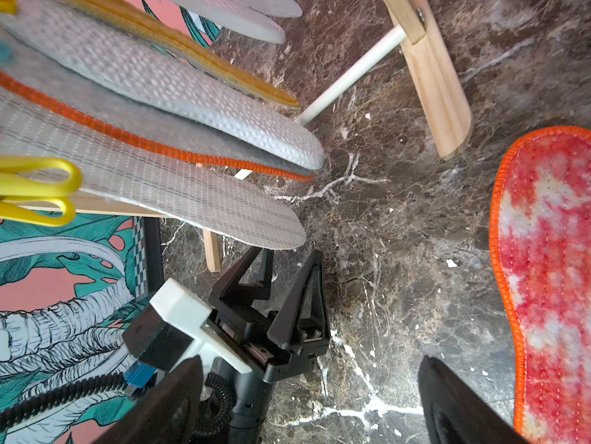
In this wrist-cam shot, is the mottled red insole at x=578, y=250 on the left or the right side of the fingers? right
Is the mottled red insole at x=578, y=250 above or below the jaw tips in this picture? above
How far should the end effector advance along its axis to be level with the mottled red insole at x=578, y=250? ~2.8 inches
